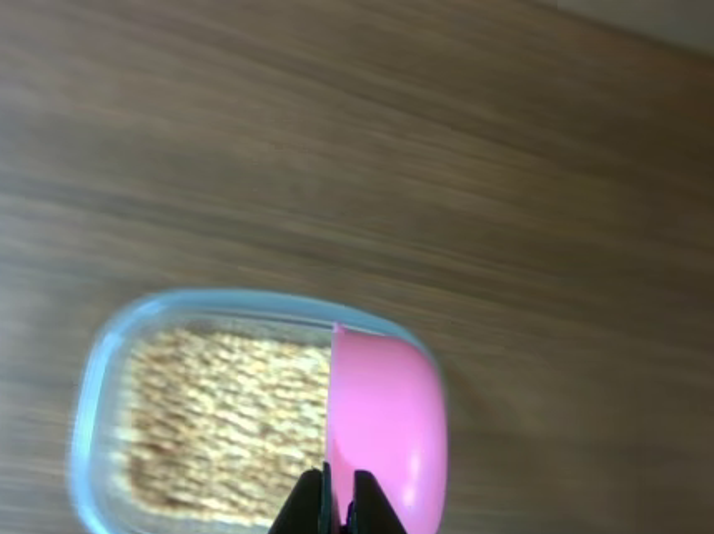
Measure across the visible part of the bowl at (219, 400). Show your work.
True span ≈ 13.4 cm
Opposite edges: (92, 533), (317, 299)
Span in pixels = √((317 − 92)² + (533 − 299)²) = 325 px
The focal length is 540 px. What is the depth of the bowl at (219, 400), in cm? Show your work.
Depth = focal length × true span ÷ span in pixels = 540 × 13.4 ÷ 325 = 22.3 cm
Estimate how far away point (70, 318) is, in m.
0.294
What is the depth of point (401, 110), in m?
0.377
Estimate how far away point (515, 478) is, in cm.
33.9
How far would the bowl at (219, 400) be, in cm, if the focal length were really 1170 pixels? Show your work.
Depth = focal length × true span ÷ span in pixels = 1170 × 13.4 ÷ 325 = 48.2 cm
